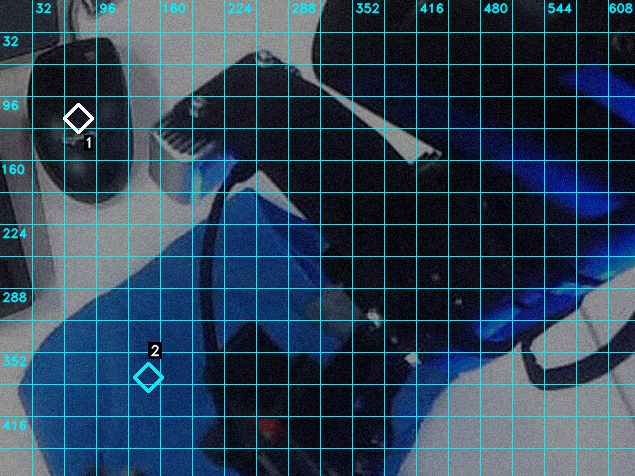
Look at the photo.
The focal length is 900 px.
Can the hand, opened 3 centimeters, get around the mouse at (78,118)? No
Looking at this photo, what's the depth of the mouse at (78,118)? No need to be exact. 53 centimeters
